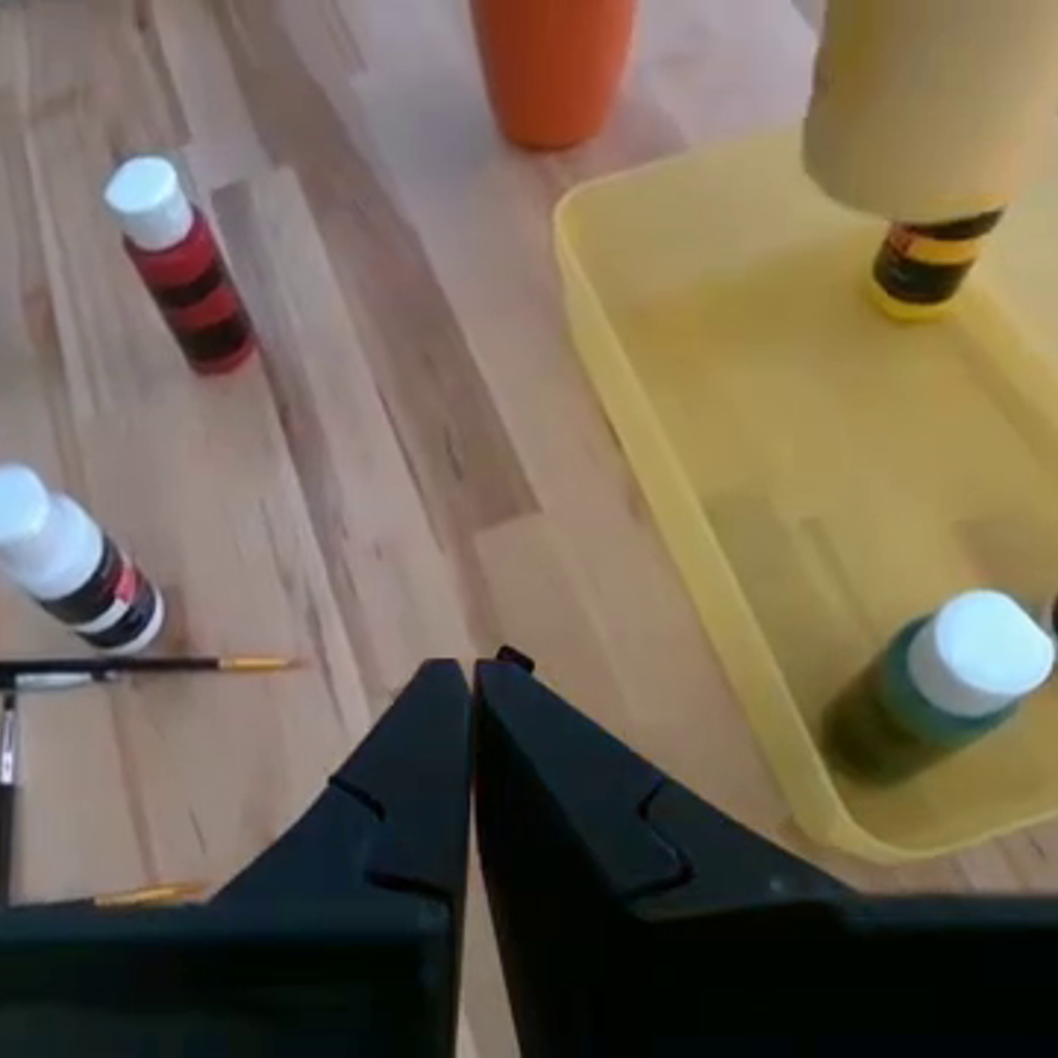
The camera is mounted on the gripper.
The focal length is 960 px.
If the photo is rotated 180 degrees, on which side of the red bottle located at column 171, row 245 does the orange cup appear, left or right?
left
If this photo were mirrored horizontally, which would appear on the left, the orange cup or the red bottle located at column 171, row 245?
the orange cup
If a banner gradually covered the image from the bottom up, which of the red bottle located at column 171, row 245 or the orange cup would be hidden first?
the red bottle
